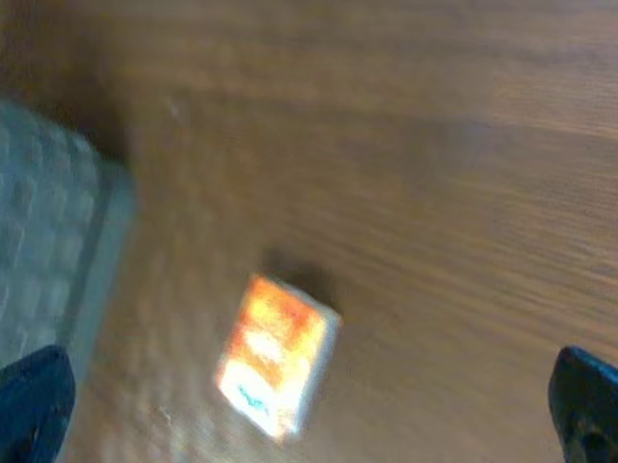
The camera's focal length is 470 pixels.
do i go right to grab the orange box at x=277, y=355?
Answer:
No
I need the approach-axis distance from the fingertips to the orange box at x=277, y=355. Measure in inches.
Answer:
Estimated 5.2 inches.
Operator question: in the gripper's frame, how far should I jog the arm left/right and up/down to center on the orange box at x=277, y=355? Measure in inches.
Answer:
It's 0.6 inches left and 4.6 inches down.
